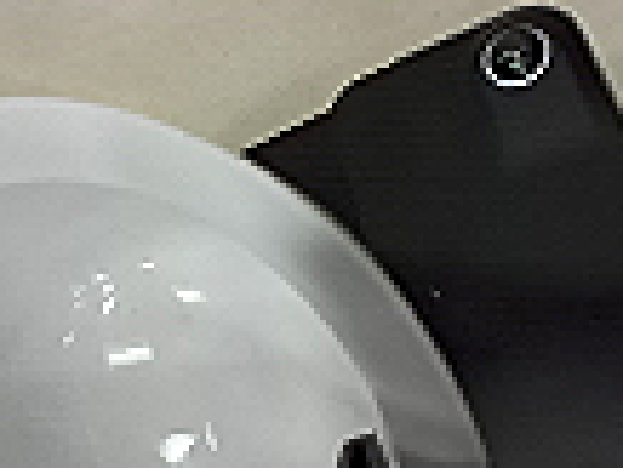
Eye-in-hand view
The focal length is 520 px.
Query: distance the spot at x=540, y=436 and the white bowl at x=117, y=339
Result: around 31.0 centimetres
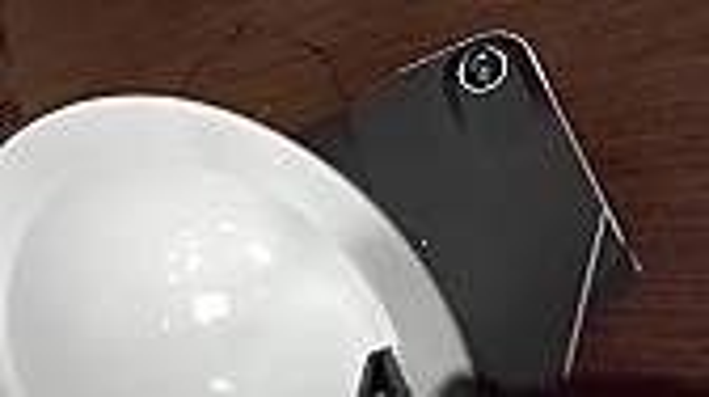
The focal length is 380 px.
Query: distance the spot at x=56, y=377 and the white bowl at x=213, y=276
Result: around 7.2 centimetres
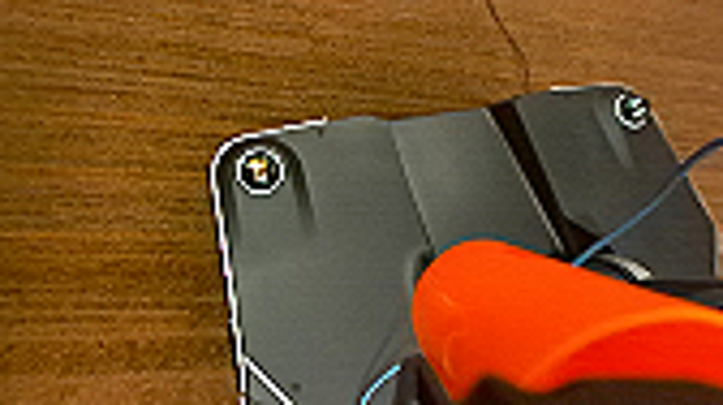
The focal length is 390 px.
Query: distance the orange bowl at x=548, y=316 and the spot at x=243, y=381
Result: around 34.6 centimetres
